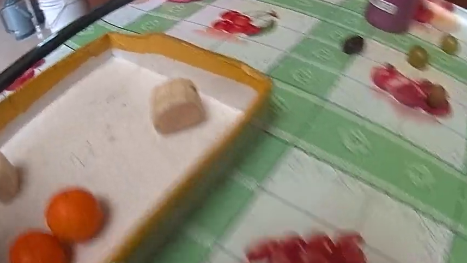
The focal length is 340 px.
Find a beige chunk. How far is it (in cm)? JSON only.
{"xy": [176, 105], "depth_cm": 22.3}
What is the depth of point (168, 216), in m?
0.174
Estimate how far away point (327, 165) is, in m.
0.230
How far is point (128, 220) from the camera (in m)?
0.206
